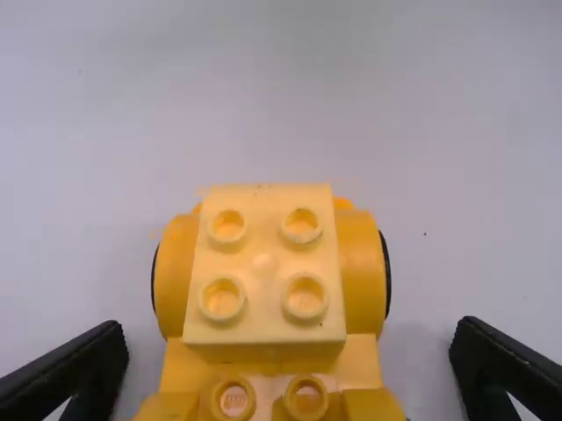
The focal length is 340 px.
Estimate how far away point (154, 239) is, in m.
0.122
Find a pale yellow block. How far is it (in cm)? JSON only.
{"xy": [265, 338], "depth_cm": 6.7}
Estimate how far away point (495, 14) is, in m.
0.203
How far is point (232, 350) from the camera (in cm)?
6.9
